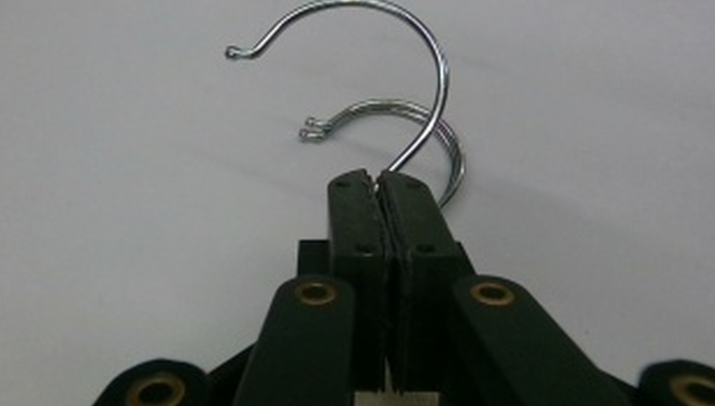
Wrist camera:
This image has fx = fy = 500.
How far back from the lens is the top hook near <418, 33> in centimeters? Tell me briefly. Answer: Somewhere near 19 cm.
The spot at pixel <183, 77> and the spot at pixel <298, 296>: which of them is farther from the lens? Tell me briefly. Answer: Looks like the spot at pixel <183, 77>.
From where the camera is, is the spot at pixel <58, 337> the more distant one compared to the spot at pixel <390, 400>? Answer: Yes
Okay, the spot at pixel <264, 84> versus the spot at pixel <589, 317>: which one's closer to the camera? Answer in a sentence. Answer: It's the spot at pixel <589, 317>.
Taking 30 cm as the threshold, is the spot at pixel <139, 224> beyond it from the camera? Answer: No
